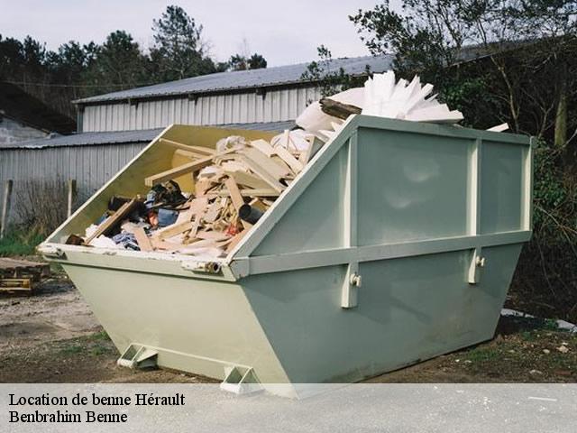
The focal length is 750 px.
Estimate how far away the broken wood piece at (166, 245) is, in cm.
478.1
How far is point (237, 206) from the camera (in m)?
4.836
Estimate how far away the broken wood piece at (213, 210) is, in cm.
494.1
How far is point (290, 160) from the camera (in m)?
5.234
